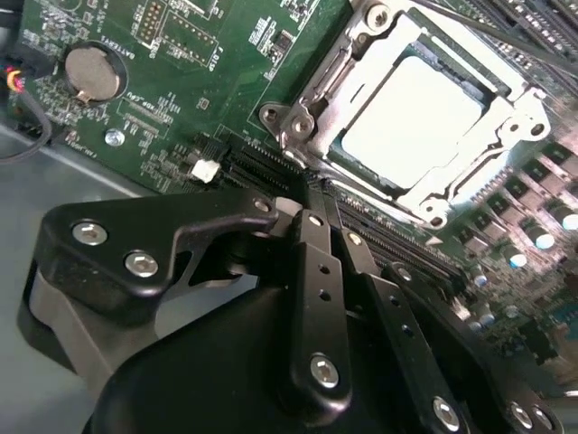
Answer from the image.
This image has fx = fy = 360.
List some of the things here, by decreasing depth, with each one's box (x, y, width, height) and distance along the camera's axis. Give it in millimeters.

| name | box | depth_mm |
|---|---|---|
| cylindrical capacitor | [475, 303, 20, 24] | 198 |
| cylindrical capacitor | [471, 265, 18, 23] | 182 |
| cylindrical capacitor | [502, 245, 25, 24] | 173 |
| cylindrical capacitor | [525, 226, 30, 24] | 166 |
| cylindrical capacitor | [549, 205, 29, 26] | 161 |
| silver screw | [105, 128, 21, 19] | 154 |
| silver screw | [292, 116, 22, 22] | 144 |
| green motherboard | [20, 0, 558, 353] | 140 |
| silver screw | [366, 4, 23, 28] | 120 |
| silver screw | [254, 199, 17, 13] | 112 |
| silver screw | [533, 407, 21, 23] | 80 |
| silver screw | [510, 402, 23, 27] | 77 |
| silver screw | [72, 222, 35, 24] | 70 |
| silver screw | [125, 252, 33, 26] | 69 |
| silver screw | [433, 397, 27, 35] | 65 |
| silver screw | [311, 355, 28, 34] | 62 |

